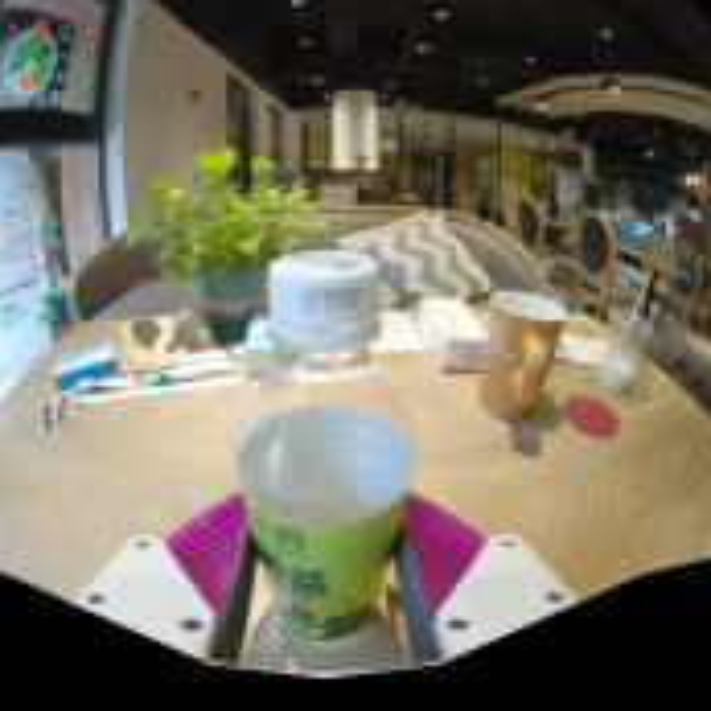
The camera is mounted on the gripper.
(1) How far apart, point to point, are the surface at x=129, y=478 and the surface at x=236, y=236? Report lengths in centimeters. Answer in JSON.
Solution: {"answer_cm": 34.7}
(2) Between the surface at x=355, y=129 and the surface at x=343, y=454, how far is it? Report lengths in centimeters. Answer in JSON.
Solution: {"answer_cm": 559.0}
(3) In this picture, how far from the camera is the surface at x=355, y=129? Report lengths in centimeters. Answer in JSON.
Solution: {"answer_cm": 455.5}
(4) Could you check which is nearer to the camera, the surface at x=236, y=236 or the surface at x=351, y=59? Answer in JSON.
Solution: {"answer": "surface at x=236, y=236"}
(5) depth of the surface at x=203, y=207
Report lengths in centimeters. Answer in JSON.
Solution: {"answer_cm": 46.1}
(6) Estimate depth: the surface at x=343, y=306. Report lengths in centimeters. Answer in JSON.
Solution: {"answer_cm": 8.1}
